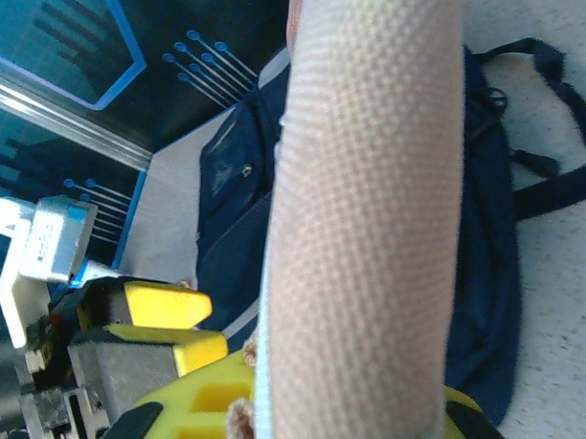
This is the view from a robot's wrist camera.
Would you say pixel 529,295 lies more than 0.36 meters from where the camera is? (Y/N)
N
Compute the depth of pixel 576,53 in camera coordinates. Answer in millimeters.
283 millimeters or so.
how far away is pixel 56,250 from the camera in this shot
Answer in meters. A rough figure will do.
I'd say 0.19 meters.
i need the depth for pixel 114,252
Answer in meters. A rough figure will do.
The camera is 0.85 meters from pixel 114,252.
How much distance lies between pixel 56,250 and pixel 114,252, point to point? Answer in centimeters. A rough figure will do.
~71 centimeters
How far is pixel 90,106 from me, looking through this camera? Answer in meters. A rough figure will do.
Somewhere near 0.78 meters.
